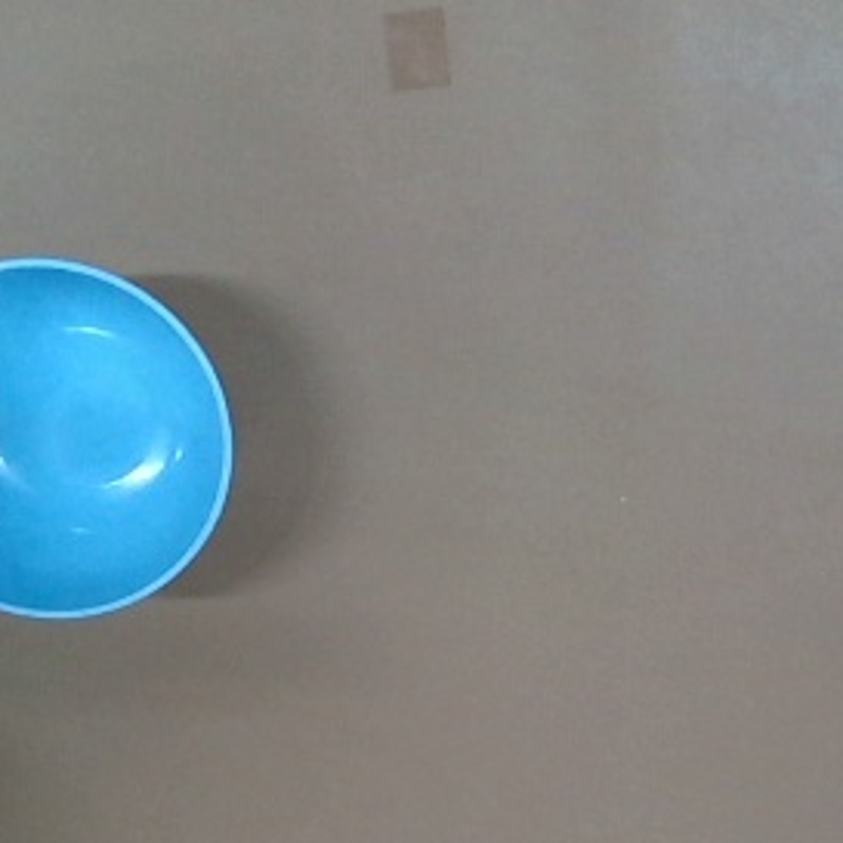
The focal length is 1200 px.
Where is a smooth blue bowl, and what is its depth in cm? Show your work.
Position in the image: (41, 409)
Edges: (44, 260), (44, 616)
Size in the image = 616 − 260 = 356 px
Real size ≈ 13.3 cm
Distance from the camera = focal length × real size ÷ size in the image = 1200 × 13.3 ÷ 356 = 44.8 cm
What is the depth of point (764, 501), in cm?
51.8
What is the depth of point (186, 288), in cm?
48.5
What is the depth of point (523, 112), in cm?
47.8
